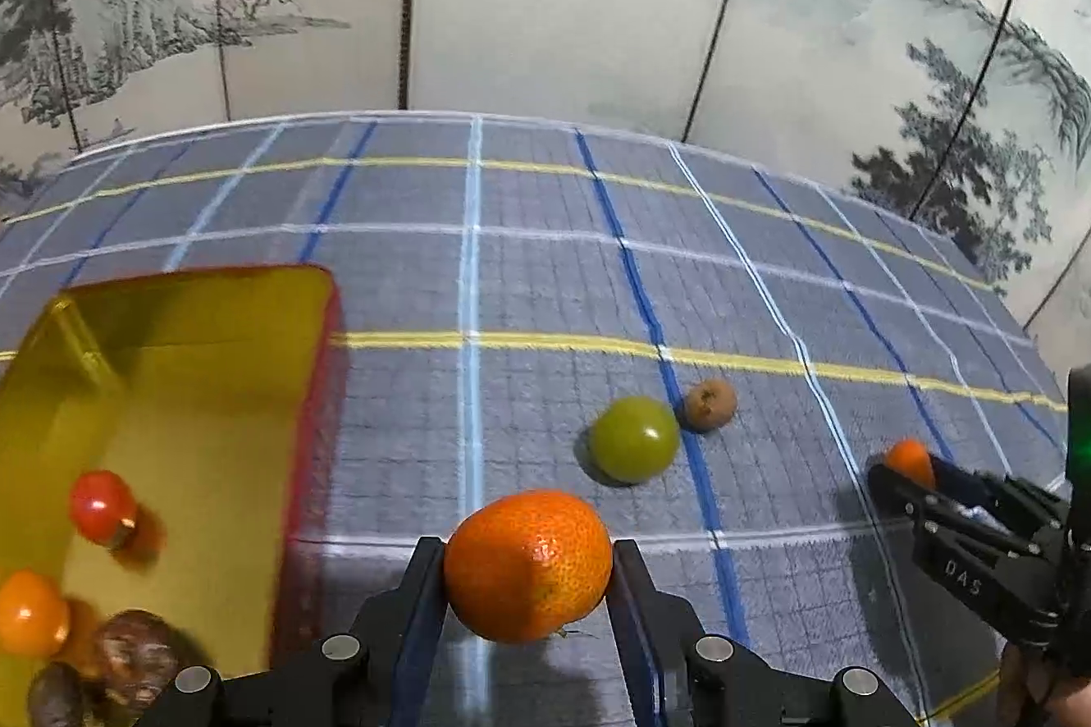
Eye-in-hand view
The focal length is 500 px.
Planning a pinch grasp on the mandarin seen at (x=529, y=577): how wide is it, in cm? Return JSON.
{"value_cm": 3.7}
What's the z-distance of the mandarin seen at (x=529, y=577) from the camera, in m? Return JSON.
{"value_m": 0.096}
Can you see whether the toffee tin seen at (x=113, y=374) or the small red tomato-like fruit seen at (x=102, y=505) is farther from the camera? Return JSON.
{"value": "toffee tin"}
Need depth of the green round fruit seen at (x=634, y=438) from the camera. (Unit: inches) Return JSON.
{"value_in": 7.6}
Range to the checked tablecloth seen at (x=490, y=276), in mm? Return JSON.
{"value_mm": 289}
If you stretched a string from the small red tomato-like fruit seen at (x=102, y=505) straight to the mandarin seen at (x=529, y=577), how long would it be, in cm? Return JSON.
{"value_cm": 17.3}
